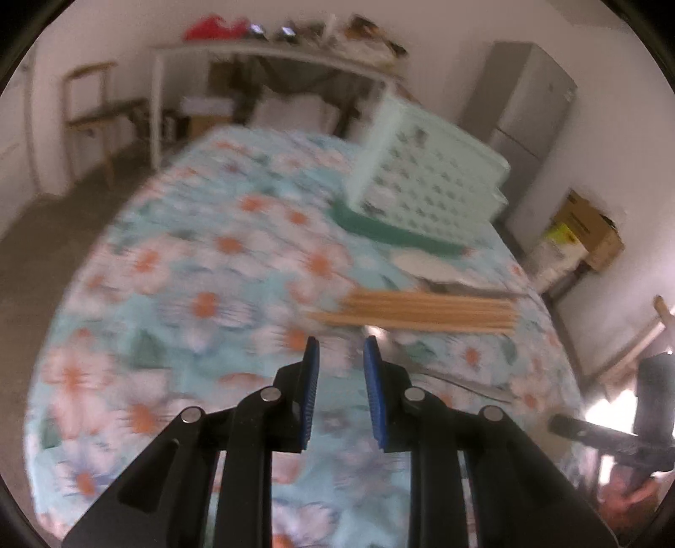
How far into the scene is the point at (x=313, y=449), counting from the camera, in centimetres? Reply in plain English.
Measured from the camera, the point at (x=313, y=449) is 12.0 cm away.
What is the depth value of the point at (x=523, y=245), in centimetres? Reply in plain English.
The camera is separated from the point at (x=523, y=245) by 180.0 cm.
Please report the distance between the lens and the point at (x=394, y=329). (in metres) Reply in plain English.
Relative to the camera, the point at (x=394, y=329) sits at a depth of 0.194 m.
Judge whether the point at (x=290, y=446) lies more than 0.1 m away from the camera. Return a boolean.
False
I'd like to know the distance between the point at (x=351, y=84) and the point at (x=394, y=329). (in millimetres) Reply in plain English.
The direct distance between the point at (x=351, y=84) and the point at (x=394, y=329) works out to 1985 mm.
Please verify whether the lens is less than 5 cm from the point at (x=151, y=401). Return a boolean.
False
